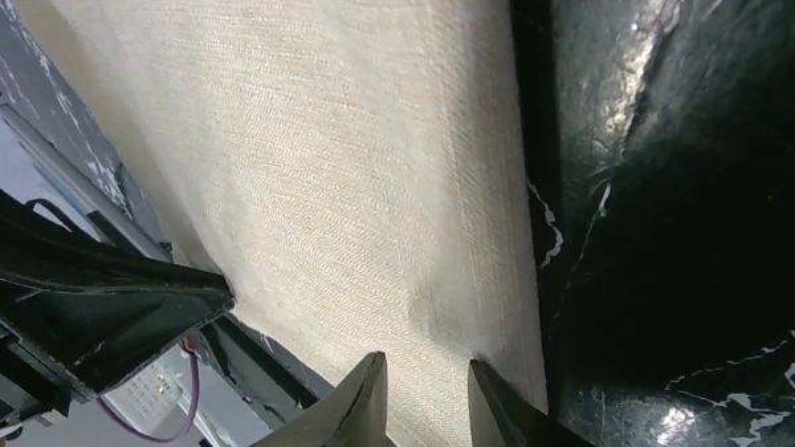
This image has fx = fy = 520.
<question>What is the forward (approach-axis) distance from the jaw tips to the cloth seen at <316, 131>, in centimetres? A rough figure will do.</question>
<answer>4 cm</answer>
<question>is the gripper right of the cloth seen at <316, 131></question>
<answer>yes</answer>
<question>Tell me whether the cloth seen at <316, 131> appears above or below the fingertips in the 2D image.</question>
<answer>above</answer>
